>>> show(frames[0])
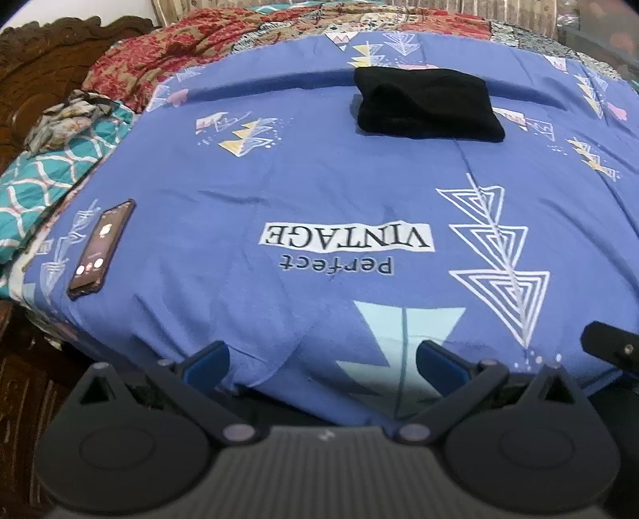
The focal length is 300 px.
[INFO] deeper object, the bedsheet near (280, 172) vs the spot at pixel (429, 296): bedsheet near (280, 172)
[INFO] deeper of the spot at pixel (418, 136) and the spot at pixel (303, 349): spot at pixel (418, 136)
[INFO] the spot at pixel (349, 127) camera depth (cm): 41
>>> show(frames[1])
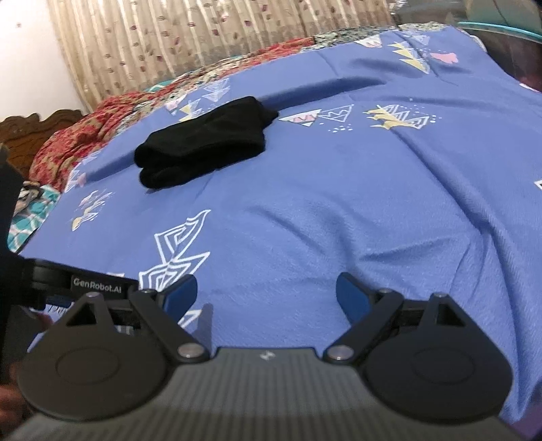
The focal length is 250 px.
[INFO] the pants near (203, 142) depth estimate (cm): 36
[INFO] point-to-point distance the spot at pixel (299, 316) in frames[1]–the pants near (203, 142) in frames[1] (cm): 30
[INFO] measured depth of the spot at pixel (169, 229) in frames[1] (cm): 27
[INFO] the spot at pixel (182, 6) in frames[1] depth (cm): 93
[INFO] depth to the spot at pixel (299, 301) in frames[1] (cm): 14
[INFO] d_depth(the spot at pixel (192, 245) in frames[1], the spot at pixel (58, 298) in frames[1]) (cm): 12
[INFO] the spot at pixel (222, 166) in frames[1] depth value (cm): 36
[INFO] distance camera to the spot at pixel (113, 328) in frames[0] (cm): 25
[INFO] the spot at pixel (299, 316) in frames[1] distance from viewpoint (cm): 13
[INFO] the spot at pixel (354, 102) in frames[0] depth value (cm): 47
